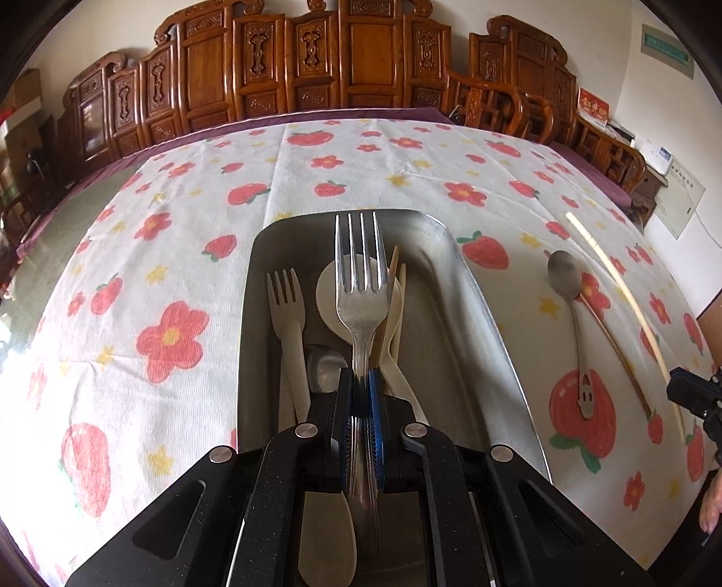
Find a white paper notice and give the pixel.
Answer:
(683, 200)

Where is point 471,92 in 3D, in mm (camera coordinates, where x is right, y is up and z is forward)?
(401, 773, 719)

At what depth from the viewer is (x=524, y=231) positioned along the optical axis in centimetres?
26.6

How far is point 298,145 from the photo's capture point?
1.255 ft

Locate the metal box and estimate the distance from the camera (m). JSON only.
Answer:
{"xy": [474, 289], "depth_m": 0.140}

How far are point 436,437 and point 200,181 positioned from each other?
0.412 meters

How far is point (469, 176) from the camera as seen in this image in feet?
1.102

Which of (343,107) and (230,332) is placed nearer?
(230,332)

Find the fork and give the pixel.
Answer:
[363, 289]

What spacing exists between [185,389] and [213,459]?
0.383ft

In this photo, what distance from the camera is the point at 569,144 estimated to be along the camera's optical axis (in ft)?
3.281

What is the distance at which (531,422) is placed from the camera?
0.313 feet

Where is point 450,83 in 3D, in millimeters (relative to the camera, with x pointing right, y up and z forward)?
(377, 939, 836)

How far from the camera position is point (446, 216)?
269 mm

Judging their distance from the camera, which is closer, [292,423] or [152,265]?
[292,423]

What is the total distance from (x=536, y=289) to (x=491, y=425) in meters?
0.145

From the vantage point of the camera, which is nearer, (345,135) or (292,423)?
(292,423)

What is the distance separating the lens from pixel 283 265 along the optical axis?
18.1 cm

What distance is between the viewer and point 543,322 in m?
0.194

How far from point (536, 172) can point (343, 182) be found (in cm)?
36.6
